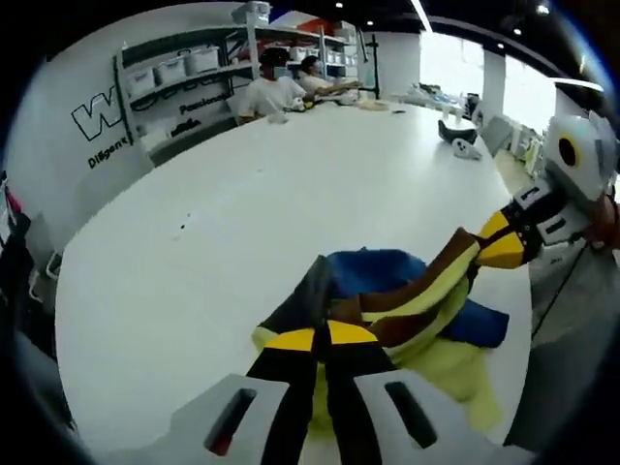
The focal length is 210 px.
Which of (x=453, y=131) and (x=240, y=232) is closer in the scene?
(x=240, y=232)

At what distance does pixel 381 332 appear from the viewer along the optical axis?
118 mm

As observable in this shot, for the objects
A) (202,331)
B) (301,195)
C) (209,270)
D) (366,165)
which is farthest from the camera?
(366,165)

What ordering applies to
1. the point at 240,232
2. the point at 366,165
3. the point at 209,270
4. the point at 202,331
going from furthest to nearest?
the point at 366,165 → the point at 240,232 → the point at 209,270 → the point at 202,331

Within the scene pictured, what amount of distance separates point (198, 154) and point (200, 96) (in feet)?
7.099

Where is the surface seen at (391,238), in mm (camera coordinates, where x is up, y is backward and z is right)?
(-9, -277, 109)

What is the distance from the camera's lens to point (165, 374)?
0.141 metres

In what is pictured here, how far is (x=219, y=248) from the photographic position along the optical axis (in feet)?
0.934

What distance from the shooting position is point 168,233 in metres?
0.319

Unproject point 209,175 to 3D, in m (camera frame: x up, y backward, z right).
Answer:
(0.152, -0.488, -0.283)

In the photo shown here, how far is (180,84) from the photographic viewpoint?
1537 millimetres

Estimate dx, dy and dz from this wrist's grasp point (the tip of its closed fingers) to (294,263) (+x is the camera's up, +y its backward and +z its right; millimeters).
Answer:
(11, -132, -24)

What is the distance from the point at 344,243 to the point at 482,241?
179 mm

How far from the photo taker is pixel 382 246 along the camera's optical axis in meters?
0.268

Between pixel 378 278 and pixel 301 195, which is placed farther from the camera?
pixel 301 195

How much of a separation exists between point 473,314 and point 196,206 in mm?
488

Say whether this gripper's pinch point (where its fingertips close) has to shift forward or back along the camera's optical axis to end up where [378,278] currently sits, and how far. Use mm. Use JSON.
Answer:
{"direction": "forward", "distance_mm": 75}

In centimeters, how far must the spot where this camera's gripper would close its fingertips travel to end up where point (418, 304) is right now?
7.7

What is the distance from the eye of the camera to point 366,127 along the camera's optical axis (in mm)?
732

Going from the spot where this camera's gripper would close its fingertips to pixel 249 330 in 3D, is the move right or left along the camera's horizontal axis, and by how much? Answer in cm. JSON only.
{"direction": "left", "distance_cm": 6.7}

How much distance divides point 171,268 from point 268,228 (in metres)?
0.170

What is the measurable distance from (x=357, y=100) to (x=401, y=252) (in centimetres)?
137.4

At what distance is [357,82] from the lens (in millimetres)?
1736

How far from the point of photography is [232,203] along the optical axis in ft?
1.214

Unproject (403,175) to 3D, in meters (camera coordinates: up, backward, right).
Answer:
(0.125, -0.413, 0.196)

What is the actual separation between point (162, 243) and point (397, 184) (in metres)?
0.471
